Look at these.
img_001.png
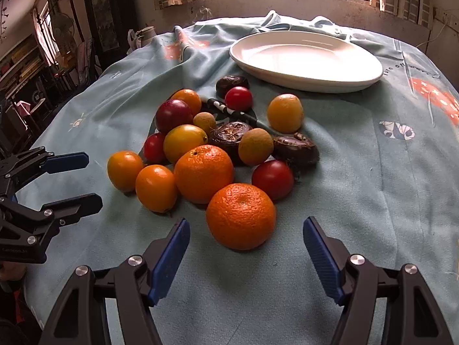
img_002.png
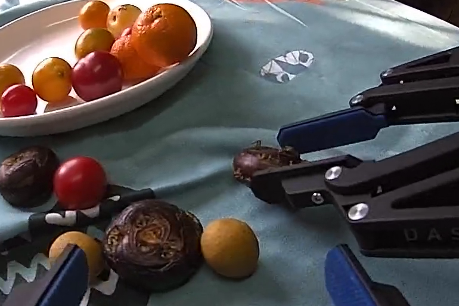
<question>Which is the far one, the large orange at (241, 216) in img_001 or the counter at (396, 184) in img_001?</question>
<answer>the counter</answer>
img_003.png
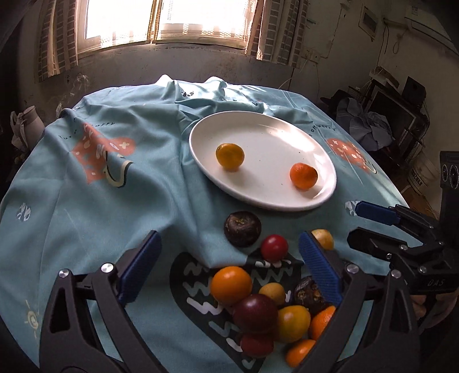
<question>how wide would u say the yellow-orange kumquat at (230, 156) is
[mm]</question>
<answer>About 41 mm across.</answer>
